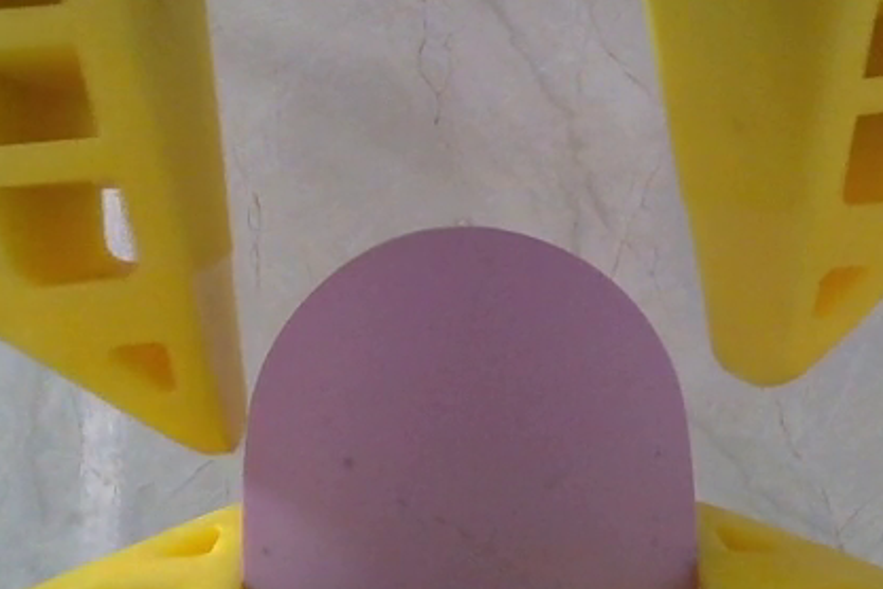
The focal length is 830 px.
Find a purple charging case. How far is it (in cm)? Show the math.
Position in the image: (469, 494)
Opposite edges: (244, 488), (691, 488)
Span in pixels = 691 - 244 = 447 px
True span: about 3.8 cm
Depth = focal length * true span / span in pixels = 830 * 3.8 / 447 = 7.1 cm
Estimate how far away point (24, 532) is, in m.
0.253
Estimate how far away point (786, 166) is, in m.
0.083
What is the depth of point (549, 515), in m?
0.070
